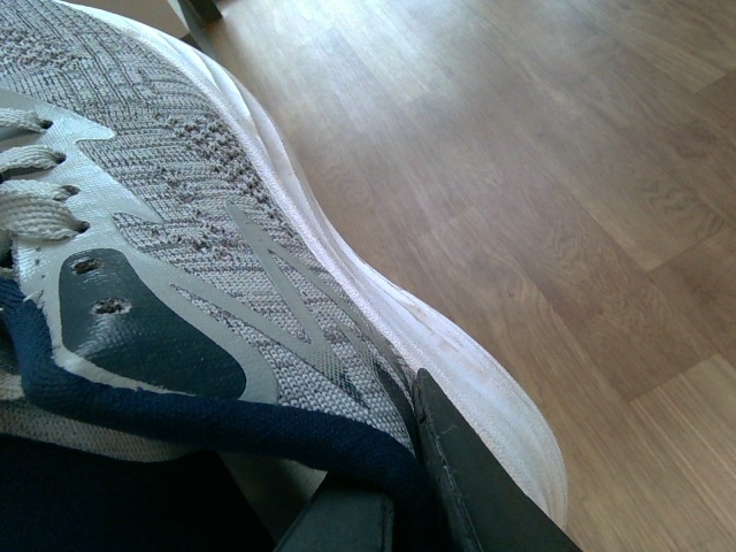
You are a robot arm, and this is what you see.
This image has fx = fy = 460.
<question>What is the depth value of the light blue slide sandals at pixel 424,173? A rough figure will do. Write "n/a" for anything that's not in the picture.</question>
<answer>n/a</answer>
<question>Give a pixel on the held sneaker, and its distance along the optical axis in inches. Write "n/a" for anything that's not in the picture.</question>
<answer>207,219, 4 inches</answer>
